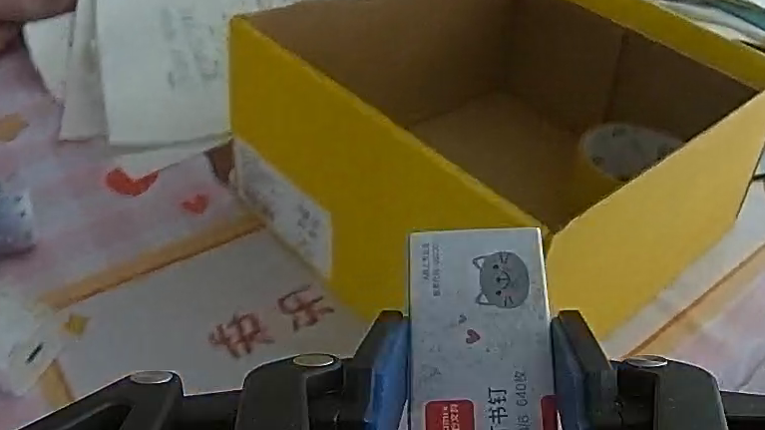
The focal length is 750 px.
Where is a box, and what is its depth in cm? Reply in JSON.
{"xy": [442, 102], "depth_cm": 53.8}
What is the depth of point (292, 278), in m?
0.388
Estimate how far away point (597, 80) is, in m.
0.517
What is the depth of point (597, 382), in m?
0.105
